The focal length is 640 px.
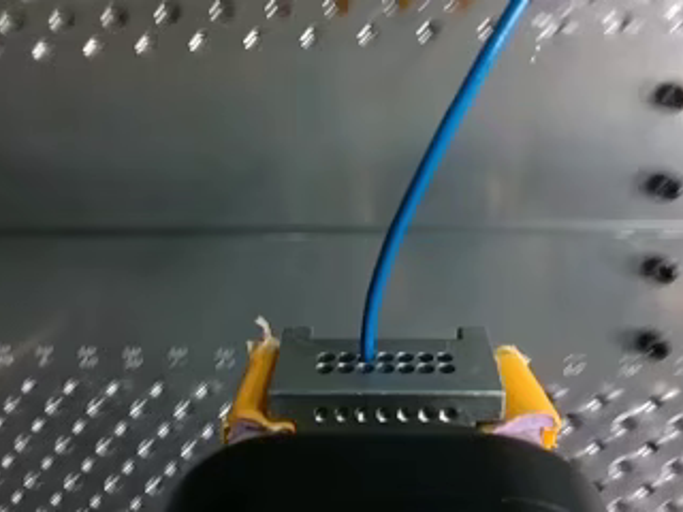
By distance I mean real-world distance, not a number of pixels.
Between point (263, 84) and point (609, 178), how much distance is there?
12.5 centimetres

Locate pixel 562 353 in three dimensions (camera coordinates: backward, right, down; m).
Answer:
(-0.240, 0.084, 0.037)

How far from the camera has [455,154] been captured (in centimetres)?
22.6

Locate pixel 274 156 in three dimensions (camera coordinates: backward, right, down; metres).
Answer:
(-0.238, -0.024, -0.036)

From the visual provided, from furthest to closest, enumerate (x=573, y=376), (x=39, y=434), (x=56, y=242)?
(x=39, y=434), (x=56, y=242), (x=573, y=376)

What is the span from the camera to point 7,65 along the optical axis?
0.246m

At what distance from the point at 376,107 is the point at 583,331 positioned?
0.113m

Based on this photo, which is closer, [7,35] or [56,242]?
[7,35]

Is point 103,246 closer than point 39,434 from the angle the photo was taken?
Yes

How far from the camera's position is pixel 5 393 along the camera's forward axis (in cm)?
29.2

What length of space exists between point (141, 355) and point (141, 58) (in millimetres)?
119

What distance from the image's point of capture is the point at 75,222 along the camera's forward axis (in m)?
0.261

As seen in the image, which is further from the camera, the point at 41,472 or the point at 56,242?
the point at 41,472

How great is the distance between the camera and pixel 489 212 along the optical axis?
229mm

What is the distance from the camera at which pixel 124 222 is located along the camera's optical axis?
257 mm

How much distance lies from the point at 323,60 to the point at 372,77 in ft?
0.059

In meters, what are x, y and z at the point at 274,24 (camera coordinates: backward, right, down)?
(-0.224, -0.023, -0.079)

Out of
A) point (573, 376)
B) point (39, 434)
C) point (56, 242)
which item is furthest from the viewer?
point (39, 434)

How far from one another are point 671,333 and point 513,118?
0.324ft

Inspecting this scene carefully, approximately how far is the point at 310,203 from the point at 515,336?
9.3 centimetres

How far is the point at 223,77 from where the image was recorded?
9.17 inches

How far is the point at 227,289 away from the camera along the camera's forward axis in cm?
25.8

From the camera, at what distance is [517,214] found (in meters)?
0.228
